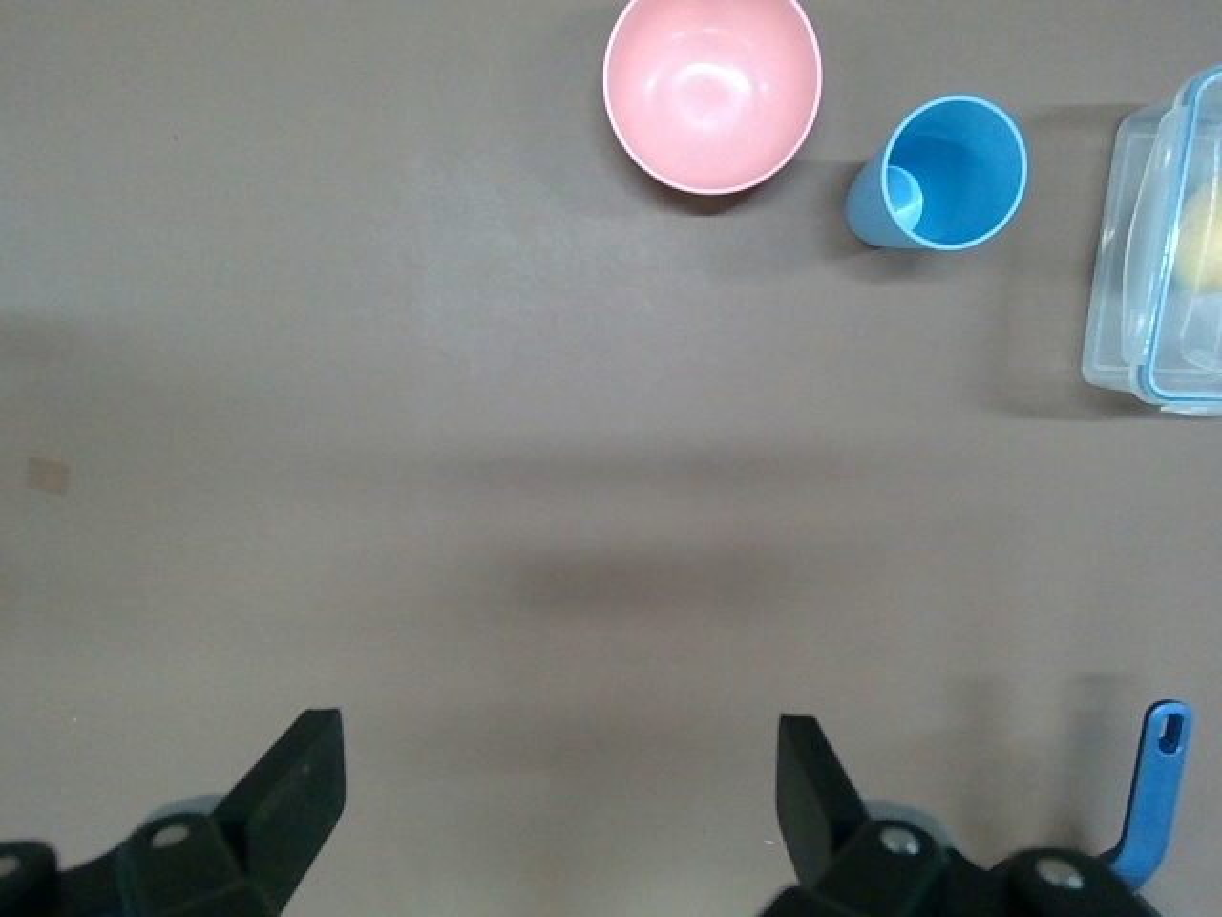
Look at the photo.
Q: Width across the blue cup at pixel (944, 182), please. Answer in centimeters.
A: 9.2 cm.
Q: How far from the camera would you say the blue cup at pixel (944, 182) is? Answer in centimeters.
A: 48.5 cm.
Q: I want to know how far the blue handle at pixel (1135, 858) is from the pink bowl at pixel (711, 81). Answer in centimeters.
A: 61.3 cm.
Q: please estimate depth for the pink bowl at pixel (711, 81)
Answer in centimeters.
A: 49.3 cm.
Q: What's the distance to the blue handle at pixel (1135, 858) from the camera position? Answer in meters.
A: 0.515 m.
